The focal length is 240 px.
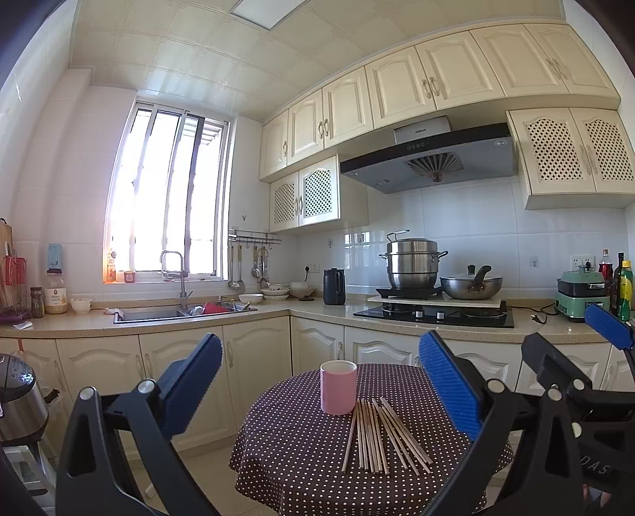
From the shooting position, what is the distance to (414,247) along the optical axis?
1.074 meters

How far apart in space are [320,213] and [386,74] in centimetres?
98.2

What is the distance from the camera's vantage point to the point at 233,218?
170.1 cm

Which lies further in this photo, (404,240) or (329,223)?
(329,223)

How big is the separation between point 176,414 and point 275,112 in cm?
215.7

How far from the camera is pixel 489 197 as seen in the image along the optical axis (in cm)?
108.5

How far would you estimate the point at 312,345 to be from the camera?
49.08 inches

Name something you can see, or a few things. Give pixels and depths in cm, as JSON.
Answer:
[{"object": "upright pink cylindrical cup", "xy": [338, 387], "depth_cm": 45.3}]

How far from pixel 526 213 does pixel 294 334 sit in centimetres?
148.1

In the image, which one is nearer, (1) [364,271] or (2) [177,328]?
(2) [177,328]

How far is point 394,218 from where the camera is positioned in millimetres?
1520

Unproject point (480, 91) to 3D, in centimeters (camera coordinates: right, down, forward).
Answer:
(72.1, -78.0, 70.0)

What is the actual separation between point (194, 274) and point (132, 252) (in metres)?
0.478

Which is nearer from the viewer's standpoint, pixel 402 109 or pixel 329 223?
pixel 402 109

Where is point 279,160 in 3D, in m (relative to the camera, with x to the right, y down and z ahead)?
(-0.299, -0.777, 1.675)

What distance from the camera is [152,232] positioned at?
134.4 centimetres

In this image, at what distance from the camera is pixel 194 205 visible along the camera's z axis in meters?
1.570

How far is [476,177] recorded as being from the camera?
108.6 cm
